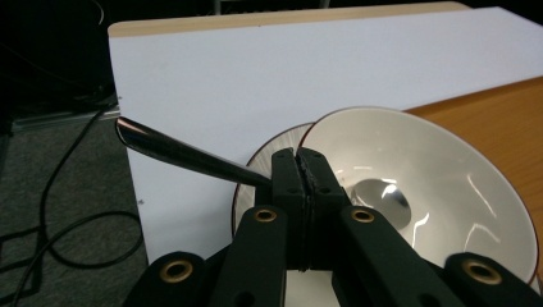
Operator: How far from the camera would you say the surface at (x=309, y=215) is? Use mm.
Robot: 81 mm
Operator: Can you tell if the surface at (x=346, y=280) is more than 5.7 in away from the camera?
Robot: no
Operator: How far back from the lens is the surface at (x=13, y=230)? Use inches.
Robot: 32.4 in
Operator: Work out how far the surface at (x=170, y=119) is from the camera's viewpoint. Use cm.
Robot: 25.3 cm
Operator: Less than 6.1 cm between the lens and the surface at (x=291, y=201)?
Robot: no
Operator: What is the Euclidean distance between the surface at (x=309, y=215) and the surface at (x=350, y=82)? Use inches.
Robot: 11.2 in
